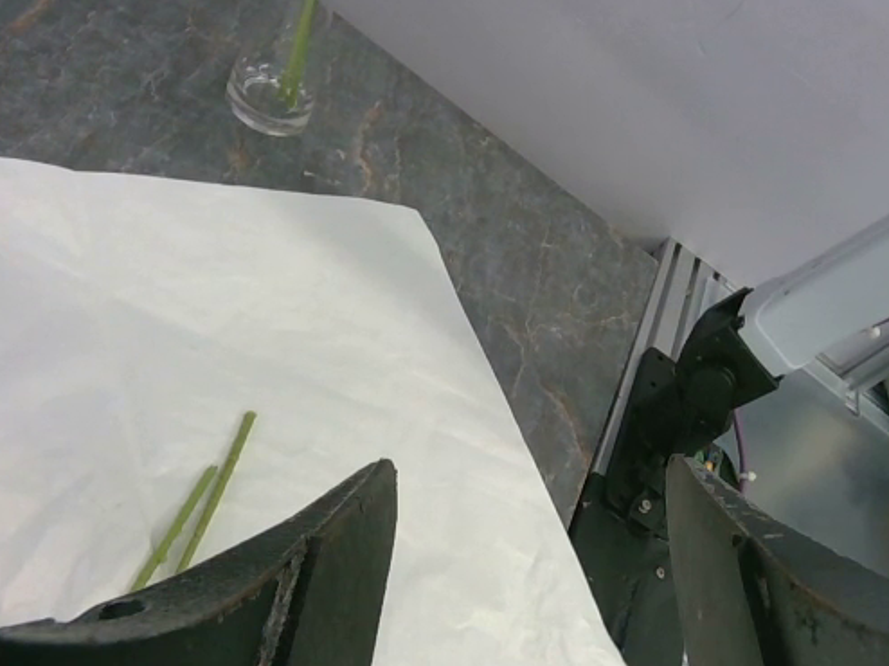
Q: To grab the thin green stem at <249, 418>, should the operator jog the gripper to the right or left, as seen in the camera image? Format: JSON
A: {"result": "left"}
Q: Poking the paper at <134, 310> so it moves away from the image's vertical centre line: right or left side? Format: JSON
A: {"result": "right"}
